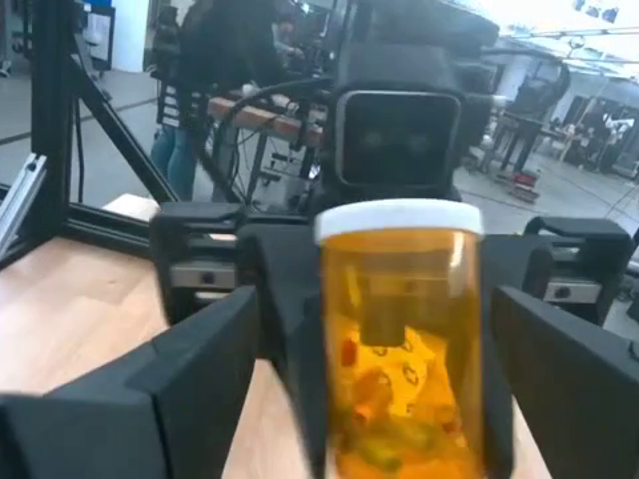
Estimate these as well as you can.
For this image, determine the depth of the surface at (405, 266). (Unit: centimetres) 10.2 cm
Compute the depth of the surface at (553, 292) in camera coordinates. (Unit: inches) 6.8 in
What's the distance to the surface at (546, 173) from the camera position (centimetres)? 494.5 cm
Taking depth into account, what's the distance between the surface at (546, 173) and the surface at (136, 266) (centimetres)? 531.2 cm
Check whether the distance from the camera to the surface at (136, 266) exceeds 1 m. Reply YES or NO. NO
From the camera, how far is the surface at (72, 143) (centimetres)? 55.4 cm
